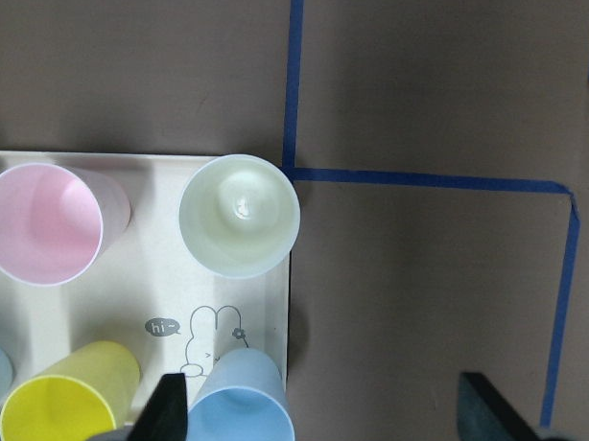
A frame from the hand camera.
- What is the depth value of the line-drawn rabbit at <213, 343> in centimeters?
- about 37.2 cm
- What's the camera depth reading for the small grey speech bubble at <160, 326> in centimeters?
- about 36.7 cm
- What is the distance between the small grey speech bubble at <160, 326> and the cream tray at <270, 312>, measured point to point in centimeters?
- about 9.2 cm
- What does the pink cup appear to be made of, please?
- It looks like plastic.
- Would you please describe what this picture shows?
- Several pastel and brightly coloured cups sit on a white tray with a cartoon drawing, on a dark brown surface marked with blue lines, with dark gripper fingers at the bottom edge.
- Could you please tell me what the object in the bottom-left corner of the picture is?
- It is a yellow cup lying on its side.
